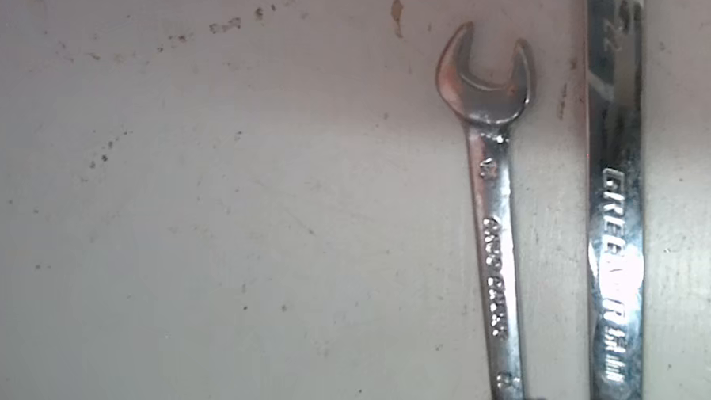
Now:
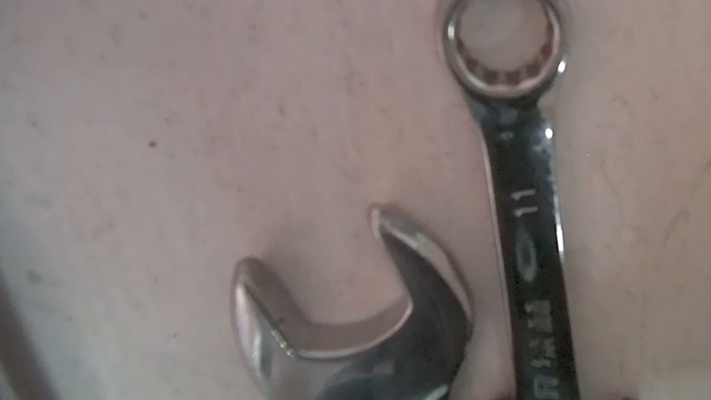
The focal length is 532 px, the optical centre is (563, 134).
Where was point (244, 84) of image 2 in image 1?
out of view
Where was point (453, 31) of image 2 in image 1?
out of view
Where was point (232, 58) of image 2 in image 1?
out of view
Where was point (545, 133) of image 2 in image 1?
out of view
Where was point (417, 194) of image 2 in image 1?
out of view
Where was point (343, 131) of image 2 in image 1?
out of view
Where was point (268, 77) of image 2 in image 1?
out of view
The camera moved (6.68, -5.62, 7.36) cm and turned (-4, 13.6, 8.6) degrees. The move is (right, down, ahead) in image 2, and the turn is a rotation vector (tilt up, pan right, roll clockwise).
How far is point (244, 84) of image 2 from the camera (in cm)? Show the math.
Same point in image 1: out of view, so can't triangulate
Depth by eye: about 7.5 cm
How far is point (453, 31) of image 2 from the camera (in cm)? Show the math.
Same point in image 1: out of view, so can't triangulate
Depth by eye: about 7.4 cm
